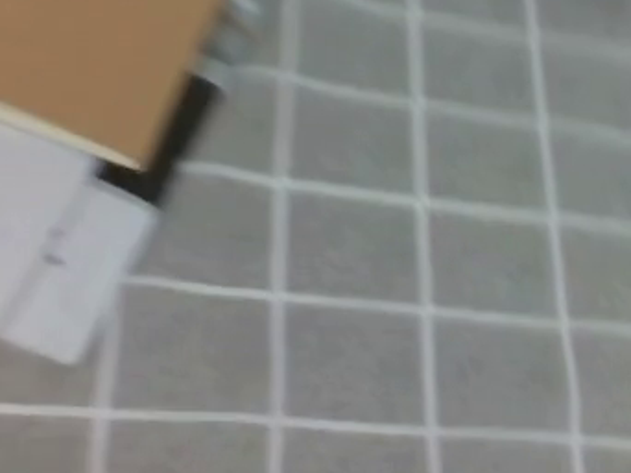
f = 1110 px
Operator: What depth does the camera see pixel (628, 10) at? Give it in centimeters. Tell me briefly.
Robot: Pixel (628, 10) appears at a camera distance of 42.4 centimeters.
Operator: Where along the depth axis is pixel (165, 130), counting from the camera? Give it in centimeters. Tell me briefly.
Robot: The camera is separated from pixel (165, 130) by 34.3 centimeters.
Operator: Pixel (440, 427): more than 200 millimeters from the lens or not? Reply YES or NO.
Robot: YES
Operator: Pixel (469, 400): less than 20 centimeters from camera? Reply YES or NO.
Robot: NO
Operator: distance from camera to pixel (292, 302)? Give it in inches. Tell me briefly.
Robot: From the lens, pixel (292, 302) is about 13.1 inches away.
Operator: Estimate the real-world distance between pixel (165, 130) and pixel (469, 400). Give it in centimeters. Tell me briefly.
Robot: The vector from pixel (165, 130) to pixel (469, 400) has a length of 12.3 centimeters.
